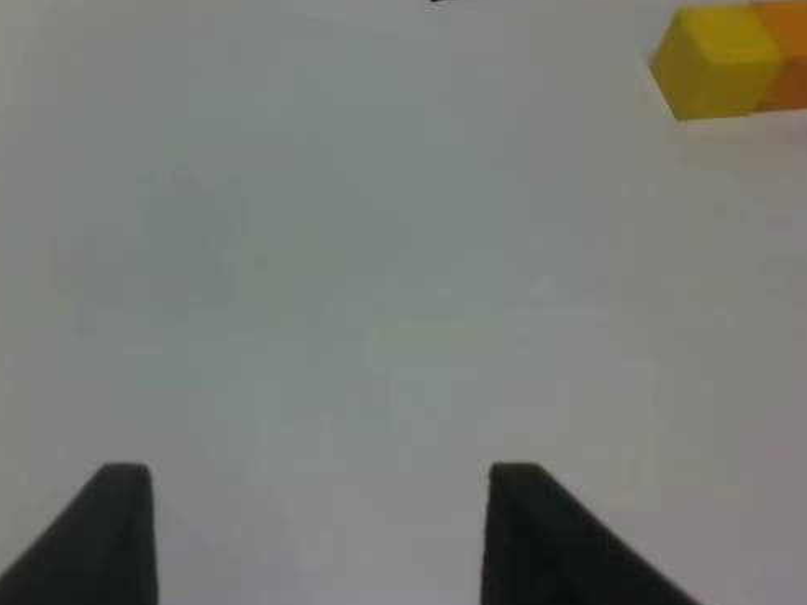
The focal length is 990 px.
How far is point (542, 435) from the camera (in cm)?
38.1
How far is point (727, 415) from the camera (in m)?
0.392
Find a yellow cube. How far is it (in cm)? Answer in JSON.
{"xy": [717, 61], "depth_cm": 47.5}
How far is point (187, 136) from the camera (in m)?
0.464
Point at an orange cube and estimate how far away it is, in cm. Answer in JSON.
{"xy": [791, 20], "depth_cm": 49.0}
